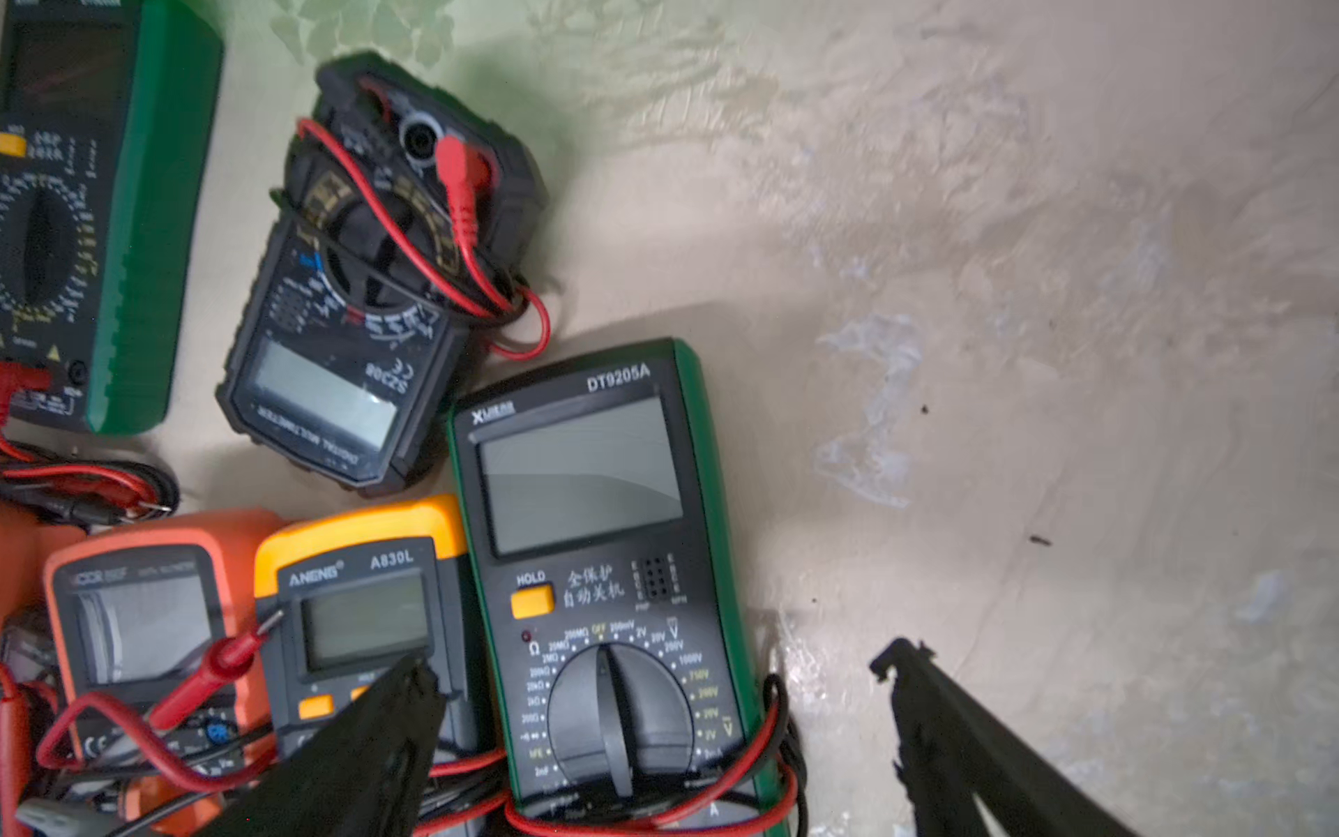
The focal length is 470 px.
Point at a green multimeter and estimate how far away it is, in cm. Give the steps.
Position in the image: (583, 446)
Edges: (483, 604), (730, 560)
Size in pixels = √((730 - 483)² + (604 - 560)²) = 251 px
Actual size ≈ 7.8 cm
Distance from the camera = focal length × actual size / size in pixels = 470 × 7.8 / 251 = 14.6 cm
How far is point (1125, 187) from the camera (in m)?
0.143
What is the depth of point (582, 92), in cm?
17.6
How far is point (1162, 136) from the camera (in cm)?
14.2
